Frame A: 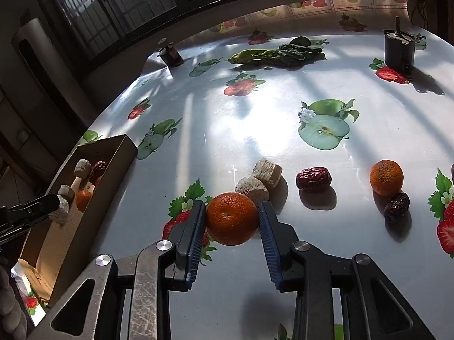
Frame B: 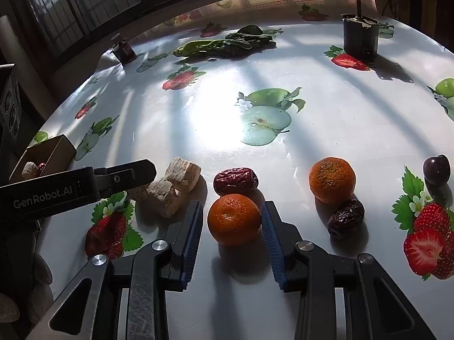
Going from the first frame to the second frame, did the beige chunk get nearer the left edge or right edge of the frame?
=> left edge
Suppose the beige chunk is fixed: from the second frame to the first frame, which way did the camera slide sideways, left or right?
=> left
